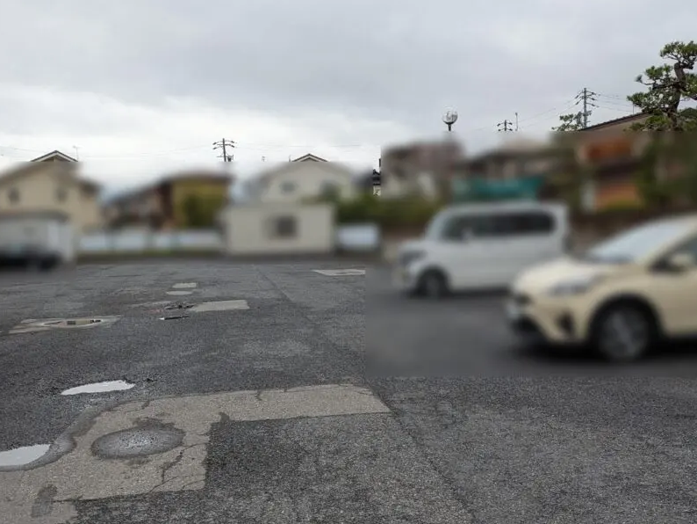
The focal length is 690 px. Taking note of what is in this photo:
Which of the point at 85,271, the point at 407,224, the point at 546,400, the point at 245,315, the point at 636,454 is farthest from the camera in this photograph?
the point at 245,315

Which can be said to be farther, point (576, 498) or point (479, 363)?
point (576, 498)

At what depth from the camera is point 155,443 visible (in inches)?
265

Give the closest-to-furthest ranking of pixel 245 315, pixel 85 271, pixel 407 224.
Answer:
pixel 407 224
pixel 85 271
pixel 245 315

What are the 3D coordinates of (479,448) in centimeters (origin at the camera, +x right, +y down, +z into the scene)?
(124, 176, 632)

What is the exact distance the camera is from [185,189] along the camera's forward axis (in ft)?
3.64

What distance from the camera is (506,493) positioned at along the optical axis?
5.26m

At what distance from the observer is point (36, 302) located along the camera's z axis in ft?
6.14

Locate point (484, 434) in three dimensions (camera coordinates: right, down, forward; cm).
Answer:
(136, 174, 674)

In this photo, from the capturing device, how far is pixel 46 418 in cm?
771

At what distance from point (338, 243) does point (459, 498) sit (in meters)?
4.75

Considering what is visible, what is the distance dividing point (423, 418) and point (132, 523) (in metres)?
3.44

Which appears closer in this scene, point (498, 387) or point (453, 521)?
point (453, 521)

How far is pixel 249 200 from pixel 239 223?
1.8 inches

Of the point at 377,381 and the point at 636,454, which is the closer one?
the point at 636,454

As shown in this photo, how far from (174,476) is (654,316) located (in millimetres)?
5784

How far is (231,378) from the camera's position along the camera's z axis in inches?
369

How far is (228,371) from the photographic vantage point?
978cm

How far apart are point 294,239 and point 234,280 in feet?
0.98

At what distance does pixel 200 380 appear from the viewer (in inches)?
368

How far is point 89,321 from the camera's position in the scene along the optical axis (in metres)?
14.9

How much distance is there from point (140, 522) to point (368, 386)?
4340 mm

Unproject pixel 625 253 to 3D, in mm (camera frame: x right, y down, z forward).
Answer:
(258, -7, 637)
